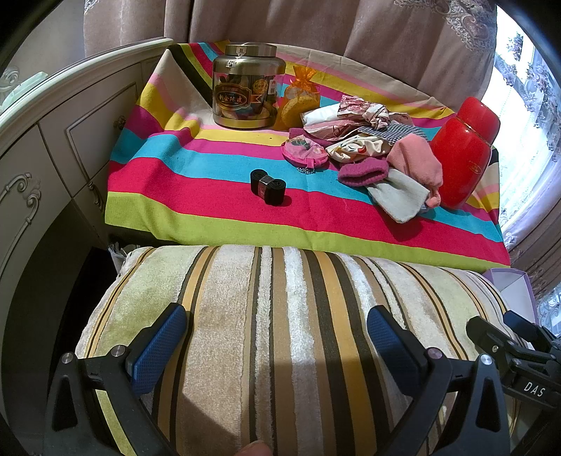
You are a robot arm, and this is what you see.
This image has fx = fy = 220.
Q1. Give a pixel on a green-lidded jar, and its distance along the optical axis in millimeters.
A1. This image doesn't seem to have a green-lidded jar in it.

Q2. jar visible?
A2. Yes.

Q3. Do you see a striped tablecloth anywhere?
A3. Yes.

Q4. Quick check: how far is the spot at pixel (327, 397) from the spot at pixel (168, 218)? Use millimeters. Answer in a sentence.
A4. A string stretched from the spot at pixel (327, 397) to the spot at pixel (168, 218) would measure 227 millimeters.

